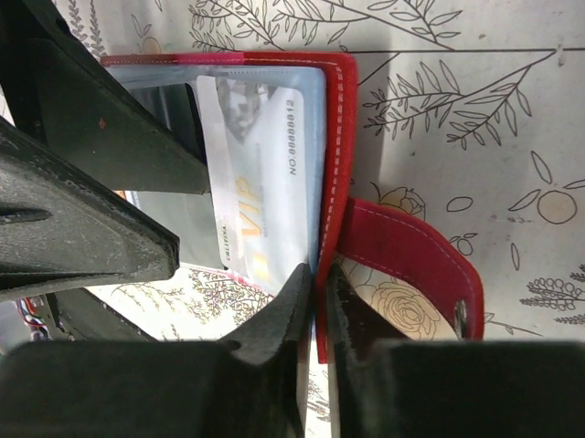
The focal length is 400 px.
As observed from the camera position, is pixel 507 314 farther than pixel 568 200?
Yes

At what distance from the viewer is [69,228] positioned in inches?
4.42

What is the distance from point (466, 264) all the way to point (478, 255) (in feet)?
0.06

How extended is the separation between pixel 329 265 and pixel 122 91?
10.6 cm

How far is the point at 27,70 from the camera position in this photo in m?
0.15

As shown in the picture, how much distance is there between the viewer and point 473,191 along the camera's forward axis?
111mm

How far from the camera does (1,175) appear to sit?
0.10m

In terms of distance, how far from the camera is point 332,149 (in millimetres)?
124

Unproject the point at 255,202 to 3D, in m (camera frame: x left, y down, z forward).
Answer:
(0.014, -0.007, 0.156)

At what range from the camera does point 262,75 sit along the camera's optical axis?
132 millimetres

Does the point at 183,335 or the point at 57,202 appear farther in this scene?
the point at 183,335

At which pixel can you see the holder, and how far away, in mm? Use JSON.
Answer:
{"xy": [342, 137], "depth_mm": 121}

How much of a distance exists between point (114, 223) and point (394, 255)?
84 millimetres

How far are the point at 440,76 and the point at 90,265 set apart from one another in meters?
0.11

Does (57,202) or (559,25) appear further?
(57,202)

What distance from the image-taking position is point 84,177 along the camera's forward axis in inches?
4.43

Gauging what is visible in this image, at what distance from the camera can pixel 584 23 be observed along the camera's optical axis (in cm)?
8.3

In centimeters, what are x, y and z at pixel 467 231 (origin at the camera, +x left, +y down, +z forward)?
(-5.3, 0.4, 11.7)
